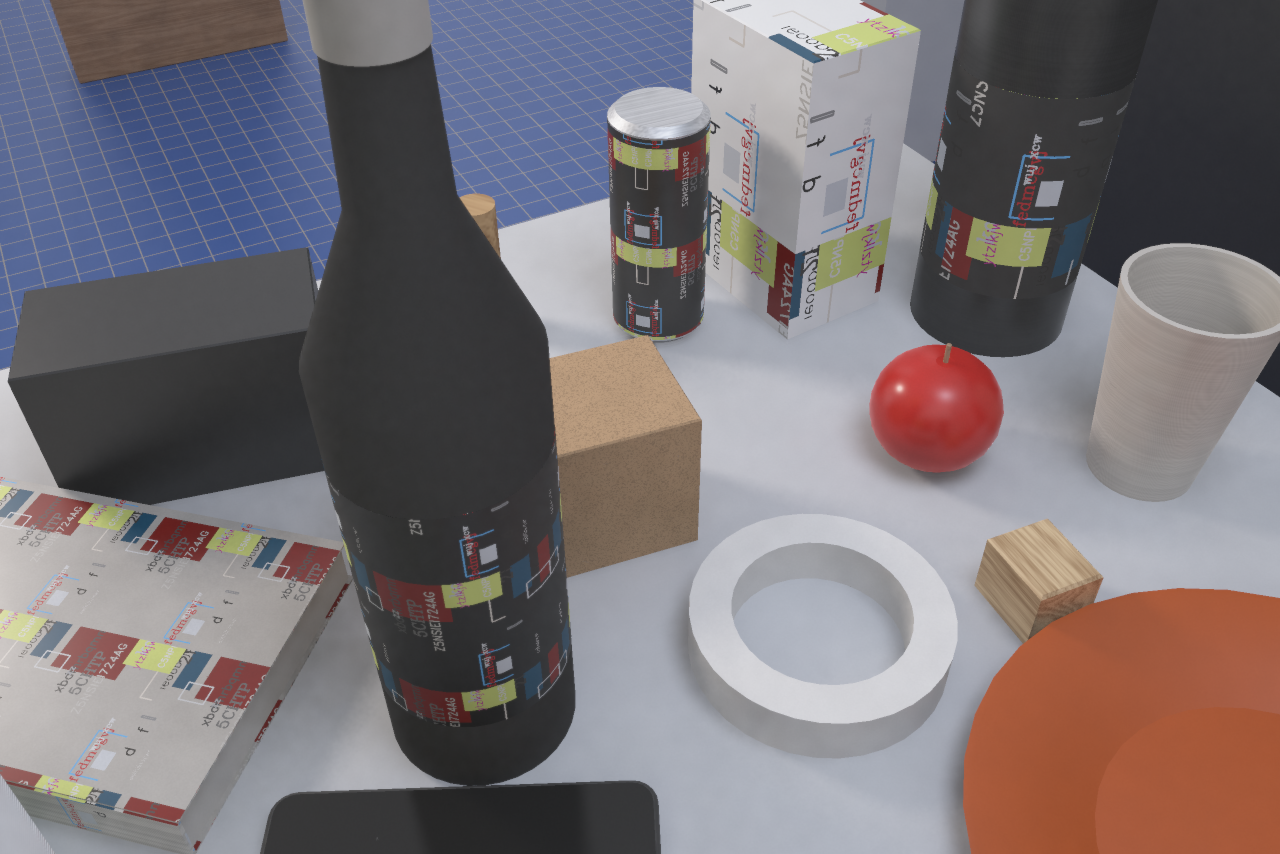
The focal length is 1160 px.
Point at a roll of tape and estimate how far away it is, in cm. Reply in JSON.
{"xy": [812, 706], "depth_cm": 44.9}
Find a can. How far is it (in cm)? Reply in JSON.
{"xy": [658, 211], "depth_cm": 59.9}
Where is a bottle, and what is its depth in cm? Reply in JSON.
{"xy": [434, 421], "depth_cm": 32.7}
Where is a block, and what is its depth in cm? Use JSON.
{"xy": [1035, 577], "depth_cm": 48.4}
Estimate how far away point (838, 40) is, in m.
0.569
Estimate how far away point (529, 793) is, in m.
0.439
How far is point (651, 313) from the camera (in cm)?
64.3
